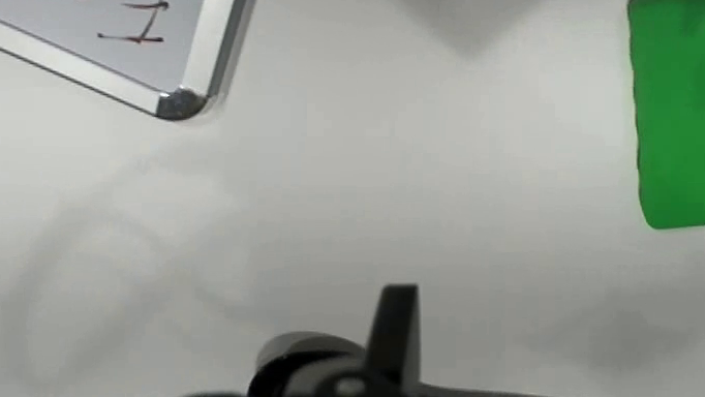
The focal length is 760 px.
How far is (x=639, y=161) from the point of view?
322 mm

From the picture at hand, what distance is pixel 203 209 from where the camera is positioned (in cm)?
39.5

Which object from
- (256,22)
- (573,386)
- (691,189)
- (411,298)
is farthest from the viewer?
(573,386)

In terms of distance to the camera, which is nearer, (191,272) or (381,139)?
(381,139)

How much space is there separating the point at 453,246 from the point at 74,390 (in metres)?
0.238

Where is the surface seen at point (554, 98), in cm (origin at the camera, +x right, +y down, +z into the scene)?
(9.1, -4.5, 33.3)

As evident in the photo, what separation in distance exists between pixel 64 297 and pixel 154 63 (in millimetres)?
146

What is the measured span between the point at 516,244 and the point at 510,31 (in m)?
0.103

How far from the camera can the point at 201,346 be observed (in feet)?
1.406

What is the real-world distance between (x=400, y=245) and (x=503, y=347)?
78 mm

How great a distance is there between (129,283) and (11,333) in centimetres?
8.1

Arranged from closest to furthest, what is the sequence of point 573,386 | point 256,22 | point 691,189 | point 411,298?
point 411,298 → point 691,189 → point 256,22 → point 573,386

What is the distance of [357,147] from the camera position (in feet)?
1.194

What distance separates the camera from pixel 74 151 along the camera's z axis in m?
0.397

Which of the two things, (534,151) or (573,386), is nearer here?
(534,151)

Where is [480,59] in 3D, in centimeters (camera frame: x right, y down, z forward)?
(5.7, -6.2, 33.4)

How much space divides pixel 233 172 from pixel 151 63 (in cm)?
6.1

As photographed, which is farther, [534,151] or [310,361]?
[310,361]

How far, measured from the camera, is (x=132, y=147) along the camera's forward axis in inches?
15.33

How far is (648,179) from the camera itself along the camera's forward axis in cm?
32.2

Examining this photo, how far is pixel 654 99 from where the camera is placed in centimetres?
31.1

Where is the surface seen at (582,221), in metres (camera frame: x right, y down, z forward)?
(0.110, 0.011, 0.352)

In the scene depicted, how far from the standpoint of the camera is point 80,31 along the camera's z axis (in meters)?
0.369
